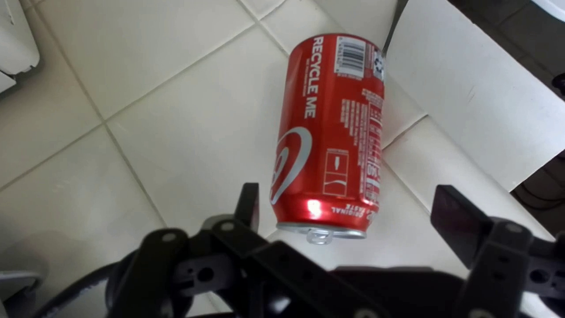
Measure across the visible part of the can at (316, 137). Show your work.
True size ≈ 6.2 cm
Edges: (278, 134), (380, 142)
Size in pixels = √((380 - 278)² + (142 - 134)²) = 102 px
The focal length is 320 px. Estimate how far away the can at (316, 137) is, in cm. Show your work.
Depth = focal length · true size / size in pixels = 320 · 6.2 / 102 = 19.5 cm
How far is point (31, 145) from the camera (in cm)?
27.1
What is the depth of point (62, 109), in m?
0.278
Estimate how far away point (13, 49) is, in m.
0.240
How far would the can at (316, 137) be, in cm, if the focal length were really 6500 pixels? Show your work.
Depth = focal length · true size / size in pixels = 6500 · 6.2 / 102 = 395.1 cm
